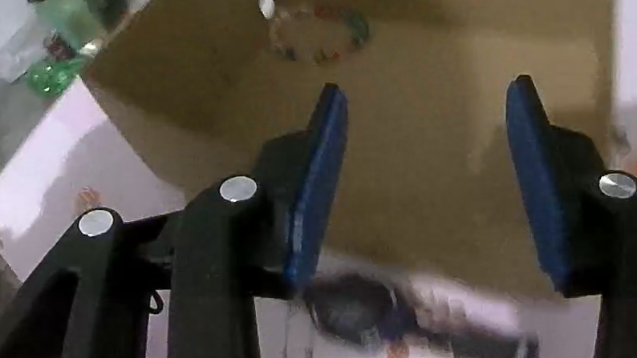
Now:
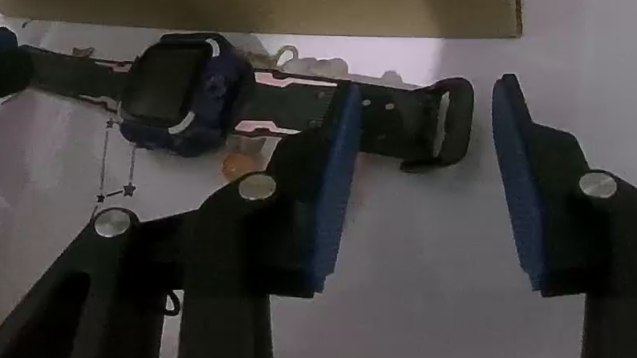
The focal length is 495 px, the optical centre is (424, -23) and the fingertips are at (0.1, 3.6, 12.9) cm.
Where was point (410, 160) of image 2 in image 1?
out of view
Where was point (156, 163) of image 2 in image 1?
[327, 341]
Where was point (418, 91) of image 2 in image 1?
[509, 333]
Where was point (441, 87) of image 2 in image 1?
[524, 336]
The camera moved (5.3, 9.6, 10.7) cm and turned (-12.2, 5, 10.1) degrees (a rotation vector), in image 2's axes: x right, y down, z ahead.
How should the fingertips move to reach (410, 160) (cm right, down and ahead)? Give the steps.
In image 1: out of view, so can't triangulate
Depth ≈ 12.5 cm
Right of the camera ≈ -0.4 cm
Down from the camera ≈ 4.9 cm
Offset = (right, down, depth) - fingertips = (-0.4, 4.9, 12.5) - (0.1, 3.6, 12.9) = (-0.5, 1.3, -0.4) cm
Would closing now pinch that exact spot? maybe
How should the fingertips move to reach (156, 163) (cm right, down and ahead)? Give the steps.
In image 1: (327, 341)
Lens distortion: too large to triangulate
Depth ≈ 14.4 cm
Right of the camera ≈ -9.3 cm
Down from the camera ≈ 6.5 cm
Offset = (right, down, depth) - fingertips = (-9.3, 6.5, 14.4) - (0.1, 3.6, 12.9) = (-9.4, 2.9, 1.5) cm
Would closing now pinch that exact spot? no
